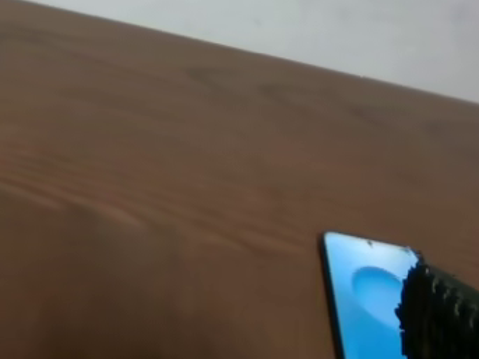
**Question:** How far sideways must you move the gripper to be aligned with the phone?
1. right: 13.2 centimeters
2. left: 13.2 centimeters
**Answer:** 1

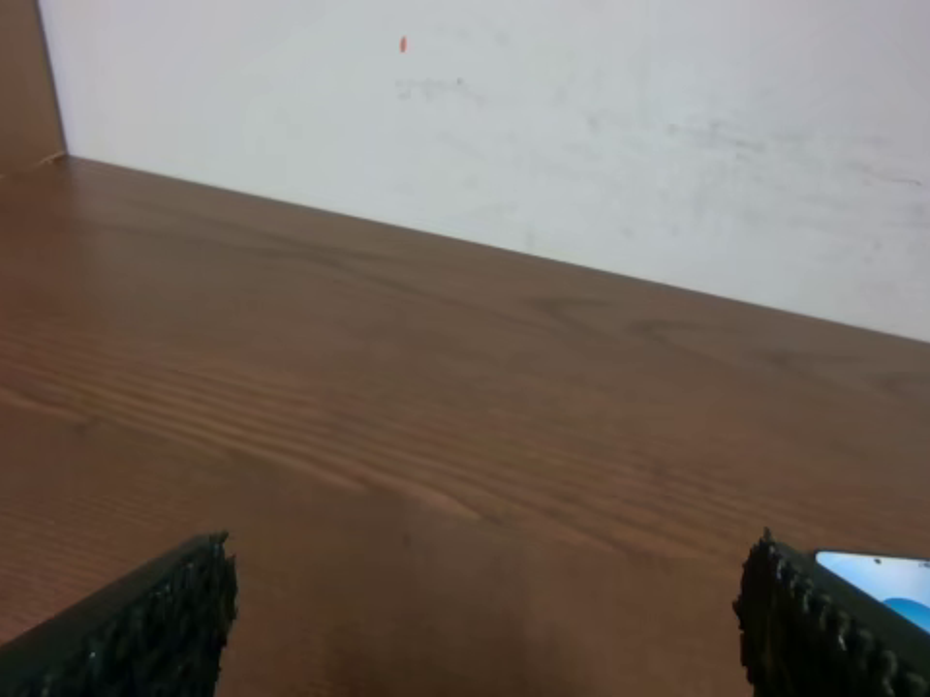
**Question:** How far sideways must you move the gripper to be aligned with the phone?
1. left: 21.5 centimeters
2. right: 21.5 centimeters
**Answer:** 2

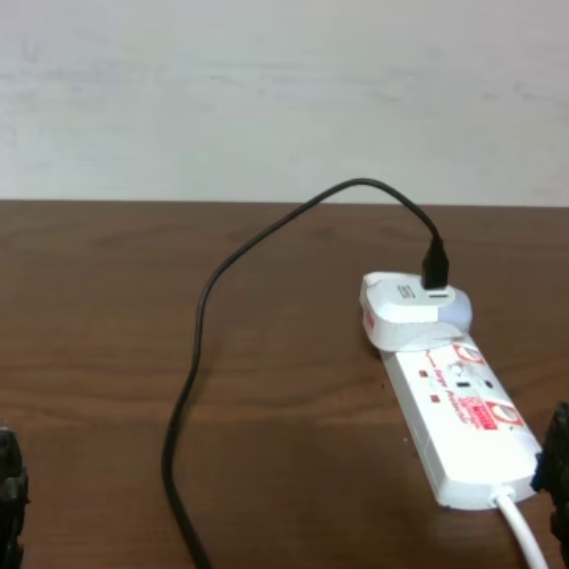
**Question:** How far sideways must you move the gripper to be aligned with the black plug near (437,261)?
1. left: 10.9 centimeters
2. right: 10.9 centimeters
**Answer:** 2

